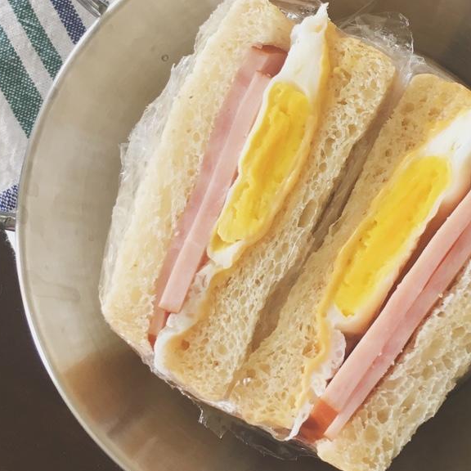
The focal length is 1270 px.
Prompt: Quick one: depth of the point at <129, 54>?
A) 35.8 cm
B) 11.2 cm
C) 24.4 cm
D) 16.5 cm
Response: A

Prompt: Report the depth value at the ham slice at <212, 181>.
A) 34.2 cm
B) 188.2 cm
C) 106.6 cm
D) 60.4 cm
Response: A

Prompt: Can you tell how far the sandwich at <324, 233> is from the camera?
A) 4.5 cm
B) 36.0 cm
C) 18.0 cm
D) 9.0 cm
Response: B

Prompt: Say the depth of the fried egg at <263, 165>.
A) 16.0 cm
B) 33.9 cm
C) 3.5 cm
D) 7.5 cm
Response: B

